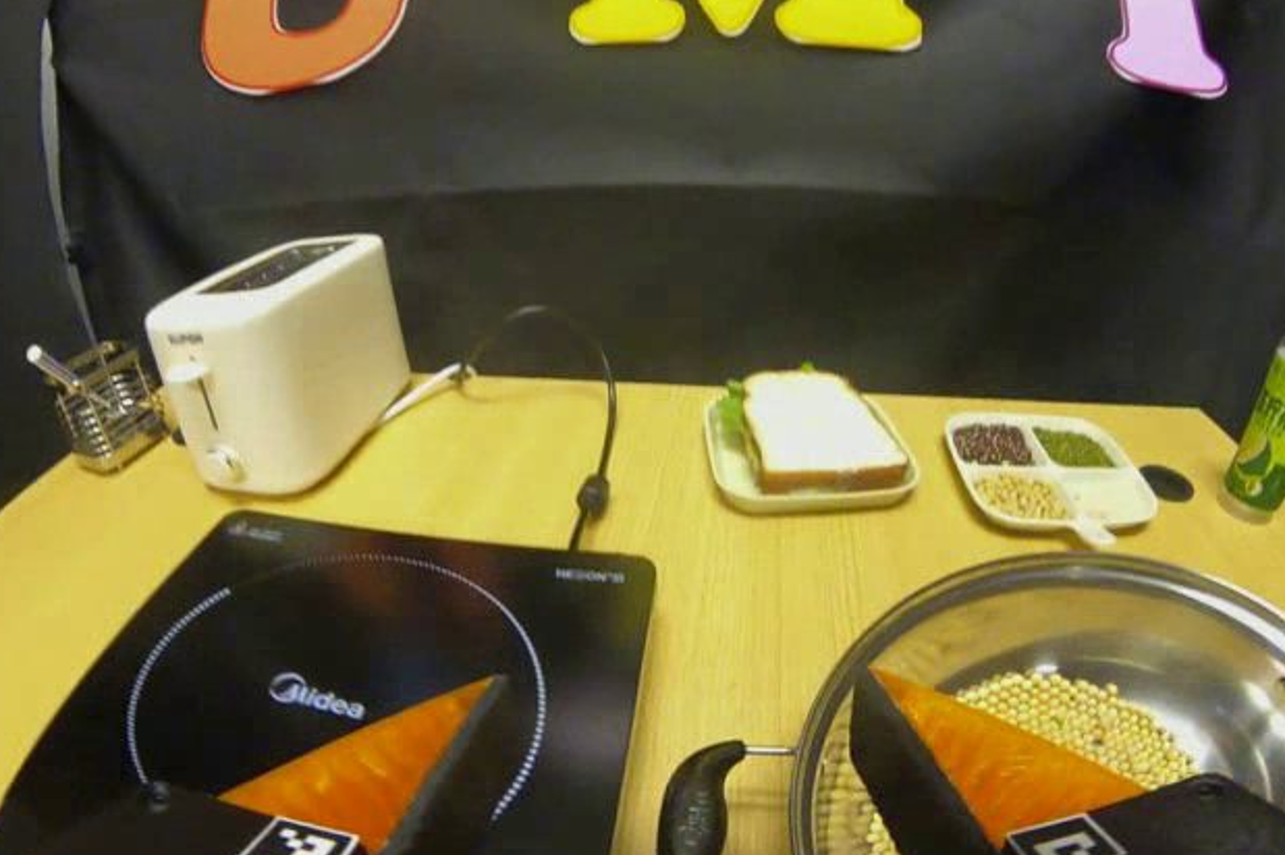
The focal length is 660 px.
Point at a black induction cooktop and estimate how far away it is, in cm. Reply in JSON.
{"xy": [287, 652], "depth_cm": 22.9}
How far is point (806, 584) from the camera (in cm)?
35.0
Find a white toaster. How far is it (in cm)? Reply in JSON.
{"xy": [281, 360], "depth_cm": 36.0}
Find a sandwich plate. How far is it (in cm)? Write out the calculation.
Pixel: (810, 438)
Edge pixels: (706, 450), (896, 433)
Span in the image = sqrt((896 - 706)^2 + (450 - 433)^2) = 191 px
Physical span: about 13.3 cm
Distance from the camera = focal length * physical span / span in the image = 660 * 13.3 / 191 = 46.0 cm
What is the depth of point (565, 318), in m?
0.625
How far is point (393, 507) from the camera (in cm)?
40.0
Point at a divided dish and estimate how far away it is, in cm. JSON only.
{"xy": [1051, 467], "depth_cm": 41.9}
